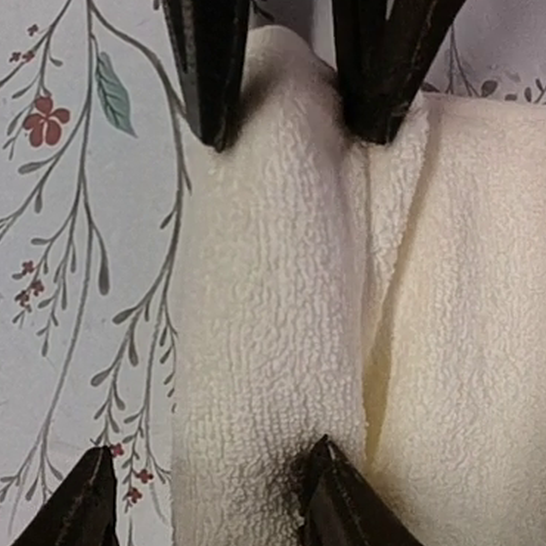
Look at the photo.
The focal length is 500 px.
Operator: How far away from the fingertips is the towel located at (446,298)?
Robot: About 64 mm straight-line.
